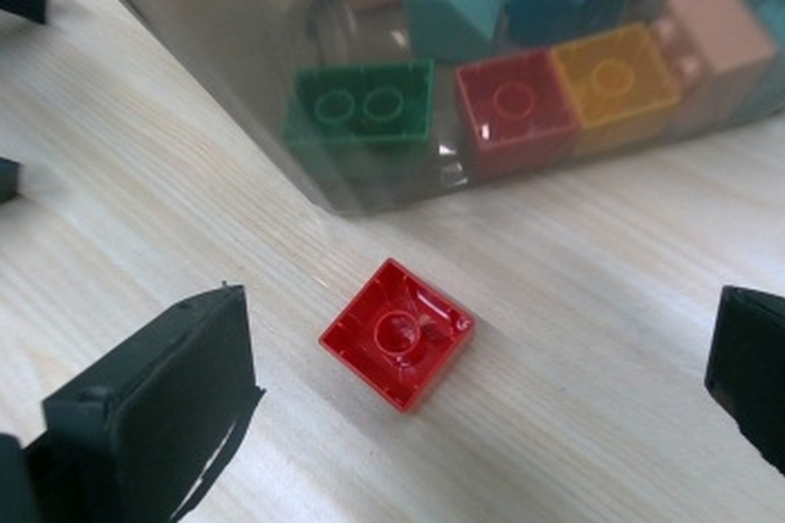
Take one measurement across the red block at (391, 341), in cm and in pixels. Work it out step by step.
Real size ≈ 3.1 cm
Edge pixels: (361, 378), (434, 290)
Size in pixels = √((434 − 361)² + (378 − 290)²) = 114 px
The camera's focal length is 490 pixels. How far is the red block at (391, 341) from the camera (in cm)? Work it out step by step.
Distance = focal length × real size ÷ size in pixels = 490 × 3.1 ÷ 114 = 13.3 cm
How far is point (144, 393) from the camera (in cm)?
6.0
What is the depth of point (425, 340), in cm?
13.7
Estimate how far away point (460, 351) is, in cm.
15.5
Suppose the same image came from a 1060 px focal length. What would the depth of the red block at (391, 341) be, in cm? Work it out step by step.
Distance = focal length × real size ÷ size in pixels = 1060 × 3.1 ÷ 114 = 28.8 cm
